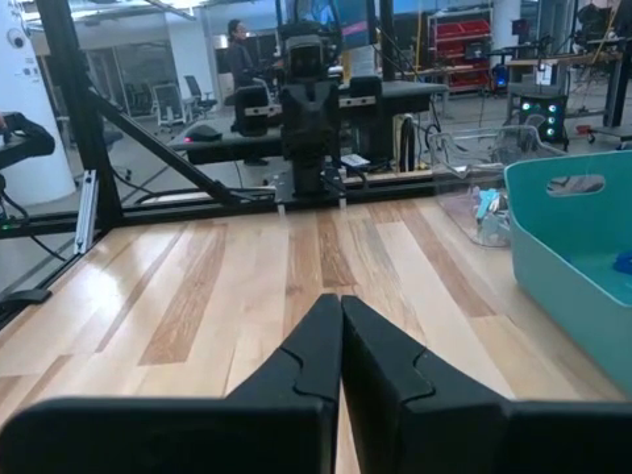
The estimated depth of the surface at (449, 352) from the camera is 36.7 cm.
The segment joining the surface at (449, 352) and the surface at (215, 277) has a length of 29.9 cm.
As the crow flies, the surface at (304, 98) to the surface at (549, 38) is 405.6 cm.
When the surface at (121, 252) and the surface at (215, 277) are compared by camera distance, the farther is the surface at (121, 252).
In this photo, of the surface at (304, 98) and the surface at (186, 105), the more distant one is the surface at (186, 105).
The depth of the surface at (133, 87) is 423.5 cm.
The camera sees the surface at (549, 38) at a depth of 370.8 cm.
